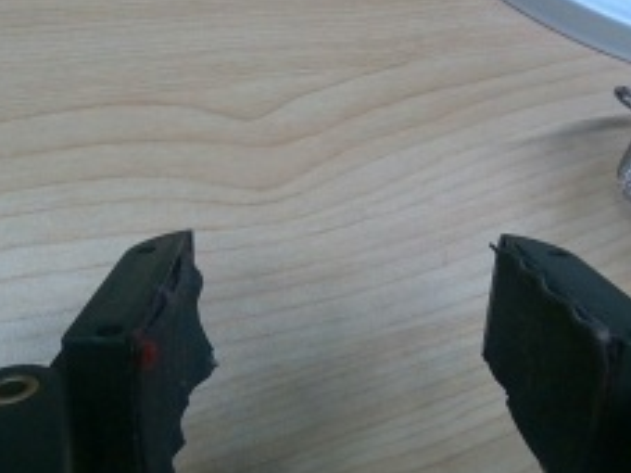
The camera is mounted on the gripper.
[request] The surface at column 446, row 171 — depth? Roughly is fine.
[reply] approx. 0.18 meters
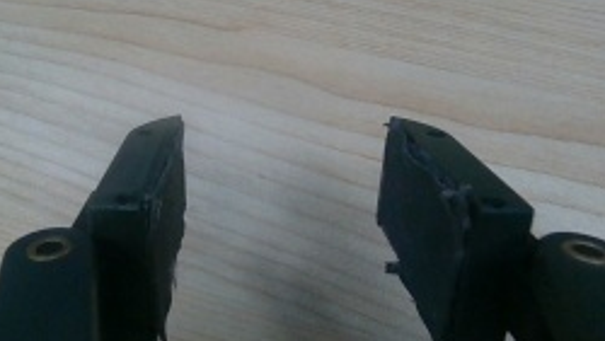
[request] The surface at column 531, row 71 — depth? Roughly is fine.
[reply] approx. 0.17 meters
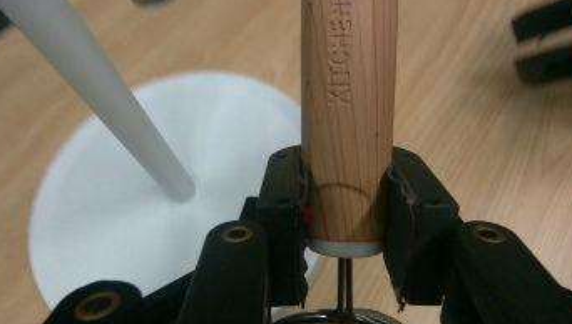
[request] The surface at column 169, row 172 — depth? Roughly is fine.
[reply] approx. 0.23 meters
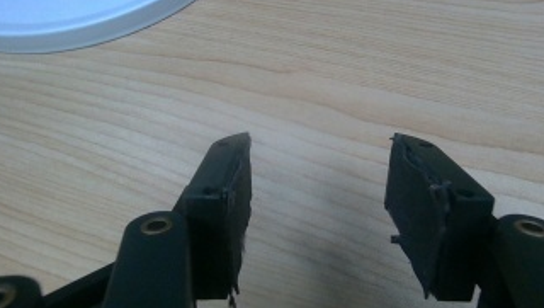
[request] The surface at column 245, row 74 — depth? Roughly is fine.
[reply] approx. 0.18 meters
